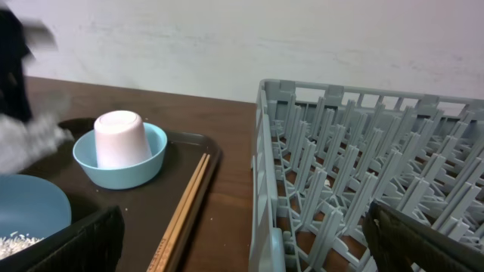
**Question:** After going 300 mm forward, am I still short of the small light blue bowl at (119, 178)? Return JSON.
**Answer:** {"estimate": false}

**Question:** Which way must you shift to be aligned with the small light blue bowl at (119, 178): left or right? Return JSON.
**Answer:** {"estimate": "left"}

